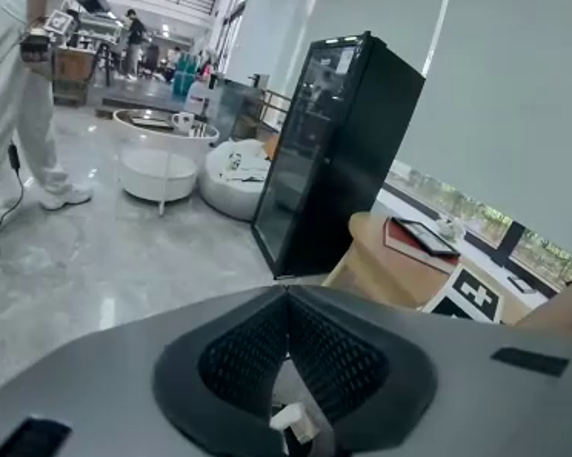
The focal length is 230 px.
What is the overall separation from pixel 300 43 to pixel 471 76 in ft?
6.769

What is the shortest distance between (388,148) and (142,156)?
133.8 centimetres

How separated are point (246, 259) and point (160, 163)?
0.750 meters

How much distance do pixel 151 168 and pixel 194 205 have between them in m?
0.333

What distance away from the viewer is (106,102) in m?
2.319

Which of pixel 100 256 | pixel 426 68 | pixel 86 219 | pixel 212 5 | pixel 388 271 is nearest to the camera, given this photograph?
pixel 388 271

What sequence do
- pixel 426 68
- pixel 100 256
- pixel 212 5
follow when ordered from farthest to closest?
pixel 212 5 > pixel 426 68 > pixel 100 256

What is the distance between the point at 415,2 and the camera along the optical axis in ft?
3.328

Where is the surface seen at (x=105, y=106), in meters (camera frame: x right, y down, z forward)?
(-2.349, -1.443, 2.260)

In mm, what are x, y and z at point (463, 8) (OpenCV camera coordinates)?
(1091, -1237, 788)

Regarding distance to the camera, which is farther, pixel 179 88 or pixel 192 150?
pixel 179 88

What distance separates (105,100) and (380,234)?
11.582 feet

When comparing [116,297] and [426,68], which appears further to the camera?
[426,68]

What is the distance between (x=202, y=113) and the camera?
3.034m

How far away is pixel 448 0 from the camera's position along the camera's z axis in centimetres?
84.0

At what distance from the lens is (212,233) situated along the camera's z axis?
119.9cm

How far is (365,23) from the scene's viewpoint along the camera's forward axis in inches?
55.24

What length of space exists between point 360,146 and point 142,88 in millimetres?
4271

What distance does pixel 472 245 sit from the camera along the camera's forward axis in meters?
1.080

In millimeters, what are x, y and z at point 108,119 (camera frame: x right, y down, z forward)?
(-2123, -1190, 2145)

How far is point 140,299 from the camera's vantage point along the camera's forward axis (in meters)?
0.749

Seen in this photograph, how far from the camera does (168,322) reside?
80 mm

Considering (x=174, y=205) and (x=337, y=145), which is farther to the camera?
(x=174, y=205)
